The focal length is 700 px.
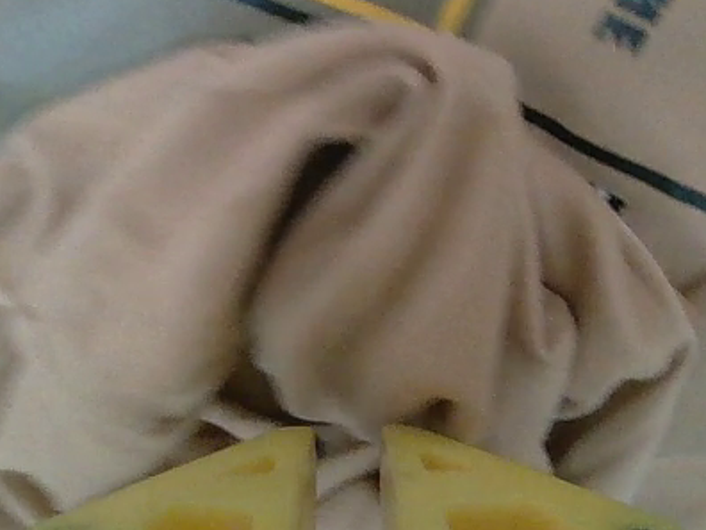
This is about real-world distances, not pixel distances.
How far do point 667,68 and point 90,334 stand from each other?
0.337 feet

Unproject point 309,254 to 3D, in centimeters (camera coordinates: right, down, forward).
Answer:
(-0.6, -0.2, 10.3)

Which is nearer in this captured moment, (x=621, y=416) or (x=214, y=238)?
(x=214, y=238)

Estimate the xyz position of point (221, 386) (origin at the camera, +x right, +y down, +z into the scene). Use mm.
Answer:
(-21, 19, 114)

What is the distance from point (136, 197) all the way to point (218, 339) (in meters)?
0.03

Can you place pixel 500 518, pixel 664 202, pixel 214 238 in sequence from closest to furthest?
pixel 500 518, pixel 214 238, pixel 664 202

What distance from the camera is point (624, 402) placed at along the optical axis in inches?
4.81

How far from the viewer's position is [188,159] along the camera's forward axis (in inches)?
4.10

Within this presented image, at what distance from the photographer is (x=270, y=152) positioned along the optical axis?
10.0 cm

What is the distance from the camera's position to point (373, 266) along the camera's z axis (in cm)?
10.0

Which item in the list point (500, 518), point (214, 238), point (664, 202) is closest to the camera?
point (500, 518)

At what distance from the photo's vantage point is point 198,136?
104 mm

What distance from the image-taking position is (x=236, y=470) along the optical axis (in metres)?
0.08

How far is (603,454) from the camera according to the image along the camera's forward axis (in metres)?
0.12

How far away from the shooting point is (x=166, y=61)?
12.3 centimetres

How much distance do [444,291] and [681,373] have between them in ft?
0.16

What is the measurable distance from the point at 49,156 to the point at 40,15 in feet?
0.09

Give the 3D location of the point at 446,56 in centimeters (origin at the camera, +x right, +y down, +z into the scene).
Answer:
(1.4, -3.1, 10.1)

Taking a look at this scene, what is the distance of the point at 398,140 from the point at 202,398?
0.164ft

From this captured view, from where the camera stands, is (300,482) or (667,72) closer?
(300,482)

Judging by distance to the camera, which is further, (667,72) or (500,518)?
(667,72)

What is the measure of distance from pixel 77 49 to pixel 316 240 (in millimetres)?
66

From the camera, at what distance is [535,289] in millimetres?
108
